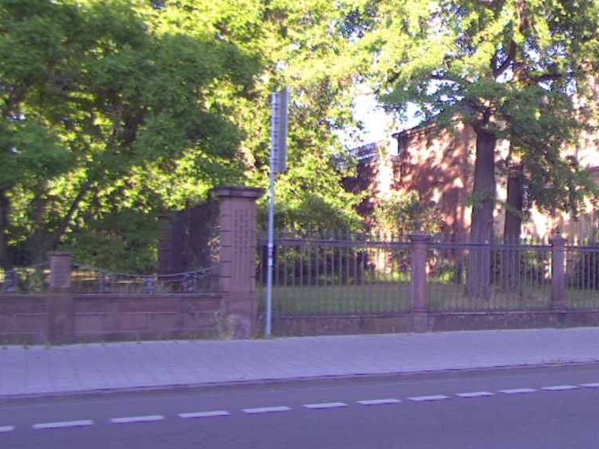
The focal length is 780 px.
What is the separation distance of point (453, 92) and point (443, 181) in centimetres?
2913

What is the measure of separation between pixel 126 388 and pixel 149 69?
7235 millimetres

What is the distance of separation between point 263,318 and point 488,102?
7221 mm

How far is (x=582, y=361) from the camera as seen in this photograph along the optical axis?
12.4 meters

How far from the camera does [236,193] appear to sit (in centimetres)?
1509

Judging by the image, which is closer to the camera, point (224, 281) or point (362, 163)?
point (224, 281)

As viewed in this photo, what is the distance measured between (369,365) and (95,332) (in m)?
5.46

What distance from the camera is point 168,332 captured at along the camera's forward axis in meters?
14.7

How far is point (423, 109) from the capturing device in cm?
1701

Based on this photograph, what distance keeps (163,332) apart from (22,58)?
4.98m

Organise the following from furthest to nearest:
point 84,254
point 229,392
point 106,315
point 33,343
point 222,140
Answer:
point 84,254
point 222,140
point 106,315
point 33,343
point 229,392

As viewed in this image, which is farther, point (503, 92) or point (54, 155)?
point (503, 92)

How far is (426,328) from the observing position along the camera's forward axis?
625 inches

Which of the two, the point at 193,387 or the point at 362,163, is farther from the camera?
the point at 362,163

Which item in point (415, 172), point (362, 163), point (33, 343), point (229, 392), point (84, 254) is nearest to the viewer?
point (229, 392)

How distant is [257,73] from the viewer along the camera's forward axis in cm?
1647

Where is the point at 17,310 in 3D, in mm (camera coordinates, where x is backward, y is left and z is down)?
(-13985, 4634, 1402)

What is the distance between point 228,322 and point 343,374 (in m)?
4.41

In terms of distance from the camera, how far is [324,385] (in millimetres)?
10242

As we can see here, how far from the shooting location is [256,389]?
9800 mm

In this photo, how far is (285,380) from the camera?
1057 centimetres

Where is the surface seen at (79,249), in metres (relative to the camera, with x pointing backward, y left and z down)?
(-16.71, 4.36, 0.50)

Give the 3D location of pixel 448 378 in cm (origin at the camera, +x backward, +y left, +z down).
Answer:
(-1081, -212, 210)
